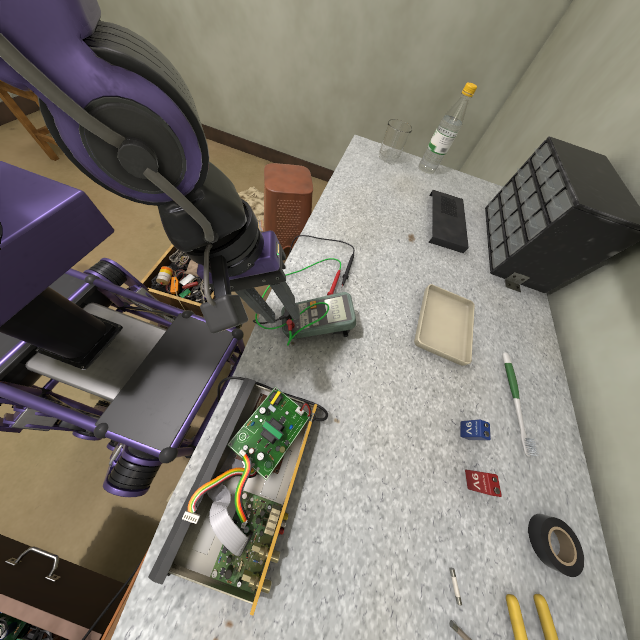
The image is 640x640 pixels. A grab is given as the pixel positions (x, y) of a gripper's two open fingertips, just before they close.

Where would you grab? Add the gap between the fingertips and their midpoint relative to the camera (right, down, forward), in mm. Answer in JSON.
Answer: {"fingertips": [[546, 506], [557, 581]], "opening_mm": 84, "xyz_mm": [337, 323, 329]}

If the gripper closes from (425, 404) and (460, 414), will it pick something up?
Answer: No

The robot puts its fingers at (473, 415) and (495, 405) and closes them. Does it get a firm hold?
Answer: No

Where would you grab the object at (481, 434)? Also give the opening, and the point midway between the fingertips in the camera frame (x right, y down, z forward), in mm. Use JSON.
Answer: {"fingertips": [[462, 407], [480, 454]], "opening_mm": 71, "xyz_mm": [249, 181, 373]}

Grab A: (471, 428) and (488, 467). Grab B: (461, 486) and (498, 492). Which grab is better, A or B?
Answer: B

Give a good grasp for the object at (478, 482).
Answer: [[461, 466], [496, 497]]

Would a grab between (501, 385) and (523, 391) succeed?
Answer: Yes

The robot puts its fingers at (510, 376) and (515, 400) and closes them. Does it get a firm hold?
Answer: No

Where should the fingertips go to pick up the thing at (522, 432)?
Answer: [[497, 384], [528, 393]]

